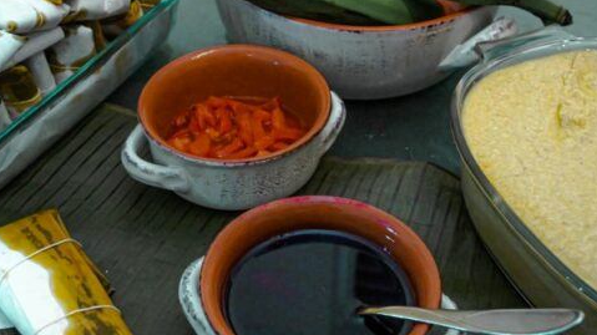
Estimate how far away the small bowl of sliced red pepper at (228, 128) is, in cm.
72.1
